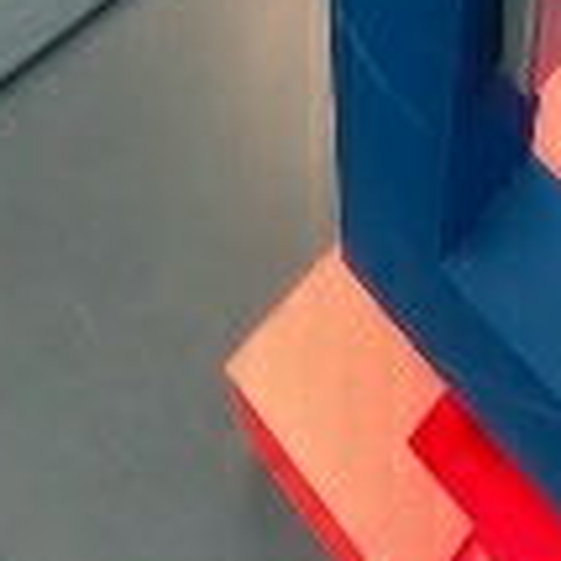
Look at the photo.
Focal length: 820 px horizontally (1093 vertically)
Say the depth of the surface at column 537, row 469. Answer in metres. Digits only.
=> 0.176
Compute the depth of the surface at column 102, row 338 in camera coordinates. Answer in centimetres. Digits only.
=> 38.8
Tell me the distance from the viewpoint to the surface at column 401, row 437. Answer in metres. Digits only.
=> 0.285
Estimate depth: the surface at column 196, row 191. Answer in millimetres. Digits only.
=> 413
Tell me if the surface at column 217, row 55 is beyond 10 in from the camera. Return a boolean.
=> True
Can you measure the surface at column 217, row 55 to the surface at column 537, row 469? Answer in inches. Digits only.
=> 12.3
